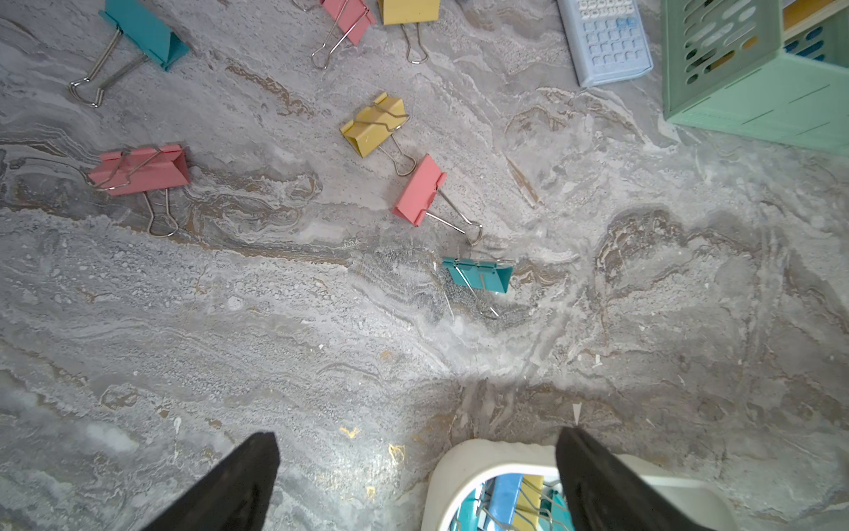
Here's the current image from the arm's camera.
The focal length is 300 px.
1. To find the pink binder clip located at x=426, y=183 in the image after spotting the calculator located at x=606, y=36, should I look right or left?
left
2. After rotating the picture half a turn, is the calculator located at x=606, y=36 on the right or left of the pink binder clip located at x=426, y=183?
left
3. Would the calculator located at x=606, y=36 have a bigger row number than the yellow clip located at x=378, y=120 in an image array where row 0 is the top?
no
